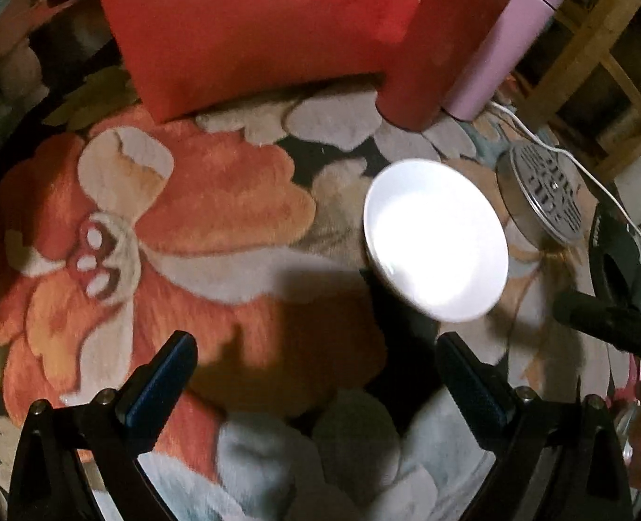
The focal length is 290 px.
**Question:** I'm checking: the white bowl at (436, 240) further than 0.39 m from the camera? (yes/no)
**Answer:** no

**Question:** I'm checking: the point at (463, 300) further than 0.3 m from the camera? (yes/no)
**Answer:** no

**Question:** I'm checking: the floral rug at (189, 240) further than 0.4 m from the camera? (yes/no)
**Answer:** no

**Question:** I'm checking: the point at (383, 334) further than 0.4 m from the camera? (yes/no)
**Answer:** no

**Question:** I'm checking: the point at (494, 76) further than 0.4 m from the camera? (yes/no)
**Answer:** no

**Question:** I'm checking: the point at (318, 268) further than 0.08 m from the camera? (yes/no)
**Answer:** yes

